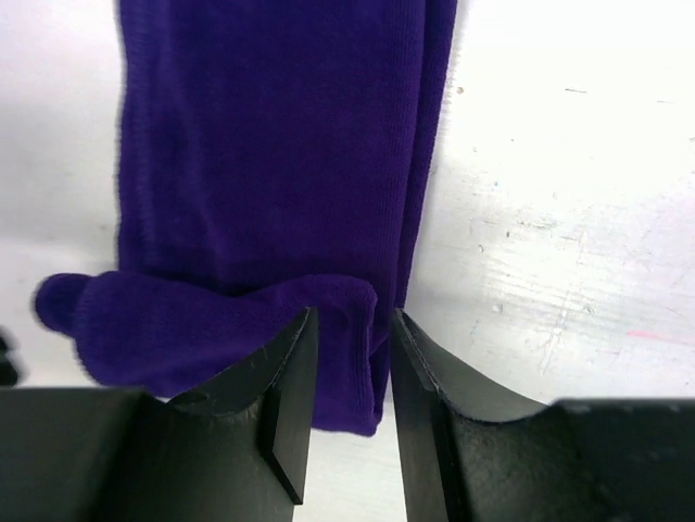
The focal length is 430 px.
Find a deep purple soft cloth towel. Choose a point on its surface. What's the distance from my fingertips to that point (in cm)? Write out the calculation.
Where the fingertips would meet: at (352, 319), depth ≈ 14.9 cm
Deep purple soft cloth towel: at (278, 124), depth ≈ 19.0 cm
Ahead = object depth - fingertip depth = 19.0 - 14.9 = 4.1 cm
Right of the fingertips ≈ -3.3 cm
Down from the fingertips ≈ -8.2 cm
Distance = sqrt(ahead^2 + right^2 + down^2) = sqrt(4.1^2 + (-3.3)^2 + (-8.2)^2) = 9.7 cm
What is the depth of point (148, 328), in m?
0.188
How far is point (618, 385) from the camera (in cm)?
20.8
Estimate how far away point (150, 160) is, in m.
0.207
